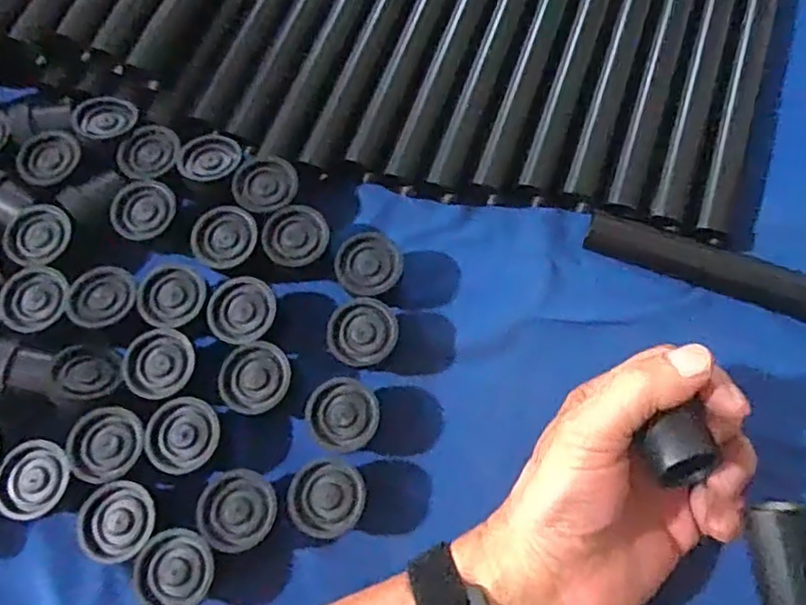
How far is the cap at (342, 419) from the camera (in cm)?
33.0
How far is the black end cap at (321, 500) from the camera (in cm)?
31.6
